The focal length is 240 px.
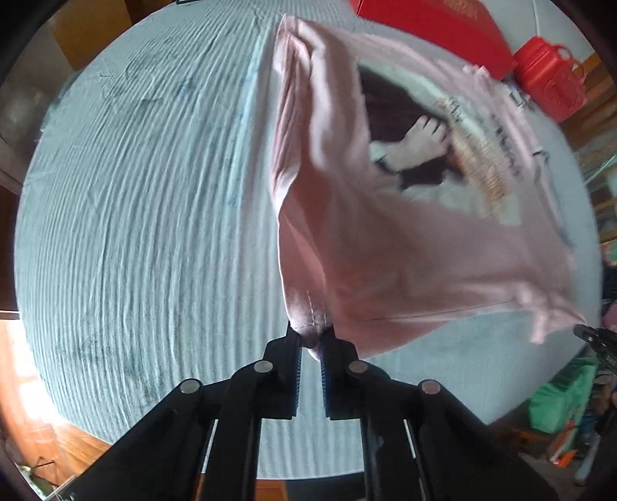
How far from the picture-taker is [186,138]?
194 millimetres

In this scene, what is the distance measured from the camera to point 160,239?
0.177 m

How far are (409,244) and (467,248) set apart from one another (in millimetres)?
71

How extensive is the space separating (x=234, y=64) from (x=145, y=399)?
0.388 metres

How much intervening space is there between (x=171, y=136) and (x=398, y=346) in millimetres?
293

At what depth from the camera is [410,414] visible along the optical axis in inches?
2.37

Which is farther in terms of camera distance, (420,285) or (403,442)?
(420,285)

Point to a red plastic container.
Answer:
(547, 77)

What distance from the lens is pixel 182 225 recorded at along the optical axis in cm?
18.2

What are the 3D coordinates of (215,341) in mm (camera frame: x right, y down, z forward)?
(-71, 63, 170)

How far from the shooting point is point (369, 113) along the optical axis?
0.212 m

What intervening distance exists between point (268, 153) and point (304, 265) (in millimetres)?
130

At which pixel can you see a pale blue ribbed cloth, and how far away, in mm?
(146,231), 175 mm

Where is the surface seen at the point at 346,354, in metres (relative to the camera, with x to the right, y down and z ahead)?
(0.016, 0.036, 0.087)

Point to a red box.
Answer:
[443, 27]

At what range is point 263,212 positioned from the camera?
192 millimetres

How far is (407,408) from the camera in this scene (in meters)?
0.061

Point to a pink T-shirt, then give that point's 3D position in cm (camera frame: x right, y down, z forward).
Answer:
[385, 246], at (6.5, -1.2, 18.4)

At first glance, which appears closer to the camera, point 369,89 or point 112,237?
point 112,237

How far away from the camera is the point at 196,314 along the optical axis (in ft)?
0.563

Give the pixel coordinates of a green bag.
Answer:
(558, 401)
